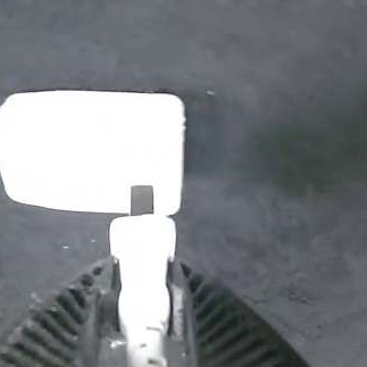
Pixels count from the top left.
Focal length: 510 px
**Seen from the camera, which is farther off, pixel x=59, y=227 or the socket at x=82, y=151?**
pixel x=59, y=227

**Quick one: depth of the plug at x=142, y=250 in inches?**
4.9

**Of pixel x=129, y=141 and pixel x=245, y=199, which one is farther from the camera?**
pixel x=245, y=199

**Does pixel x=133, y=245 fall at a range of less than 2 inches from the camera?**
No

